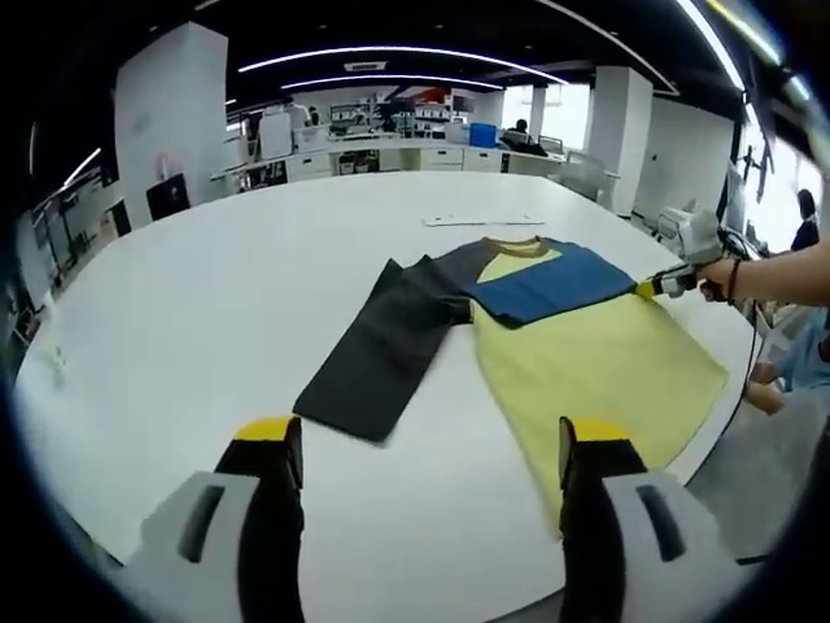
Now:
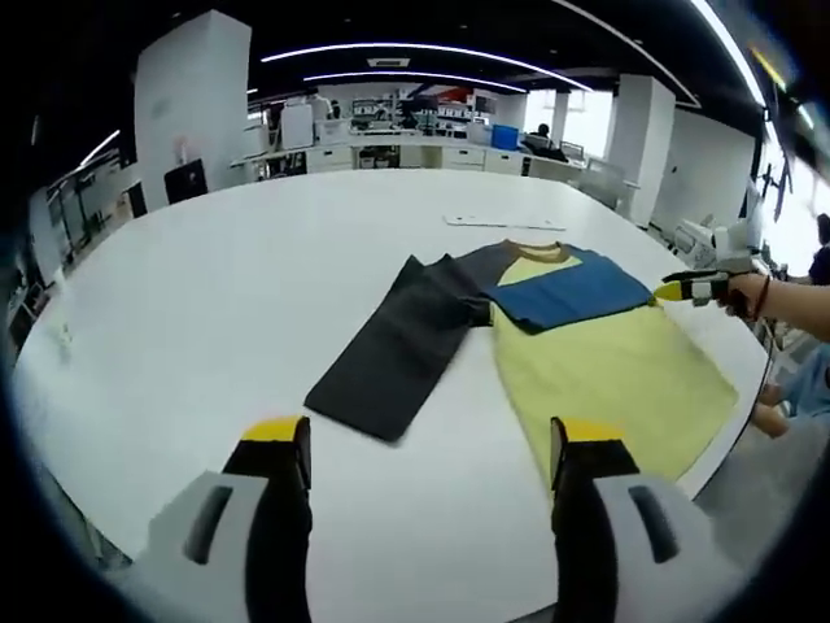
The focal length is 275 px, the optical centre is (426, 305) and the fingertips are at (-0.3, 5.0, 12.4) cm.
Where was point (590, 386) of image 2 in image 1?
[574, 377]
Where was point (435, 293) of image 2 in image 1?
[414, 295]
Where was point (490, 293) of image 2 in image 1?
[470, 291]
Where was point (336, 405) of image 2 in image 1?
[324, 409]
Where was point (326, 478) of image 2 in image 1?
[317, 480]
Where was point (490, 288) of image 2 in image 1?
[470, 286]
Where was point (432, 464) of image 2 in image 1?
[419, 462]
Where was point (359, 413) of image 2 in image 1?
[346, 417]
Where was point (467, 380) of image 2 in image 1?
[449, 378]
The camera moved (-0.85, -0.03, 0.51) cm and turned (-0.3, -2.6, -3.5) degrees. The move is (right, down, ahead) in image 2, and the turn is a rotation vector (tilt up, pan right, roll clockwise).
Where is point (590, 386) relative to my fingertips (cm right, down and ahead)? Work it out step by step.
Match in image 1: (574, 377)
Lens distortion: too large to triangulate
Estimated depth ≈ 22.6 cm
Right of the camera ≈ 16.1 cm
Down from the camera ≈ 7.9 cm
From the fingertips = (right, down, depth) − fingertips = (16.1, 7.9, 22.6) − (-0.3, 5.0, 12.4) = (16.4, 2.9, 10.2) cm
Between the fingers? no
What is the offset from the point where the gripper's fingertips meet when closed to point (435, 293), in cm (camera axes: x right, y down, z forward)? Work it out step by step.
Match in image 1: (414, 295)
Lens distortion: small
With the camera's turn undone = (414, 295) rotated by (0.3, 2.6, 3.5) degrees = (427, 293)
Disparity in x = 427 − 435 = -8 px, too small to triangulate
Estimated depth ≈ 31.1 cm
Right of the camera = (x − centre x) × depth / focal length = (435 − 426) × 31.1 / 275 = 1.0 cm
Down from the camera = (y − centre y) × depth / focal length = (293 − 305) × 31.1 / 275 = -1.4 cm
From the fingertips = (right, down, depth) − fingertips = (1.0, -1.4, 31.1) − (-0.3, 5.0, 12.4) = (1.3, -6.4, 18.7) cm
Between the fingers? no
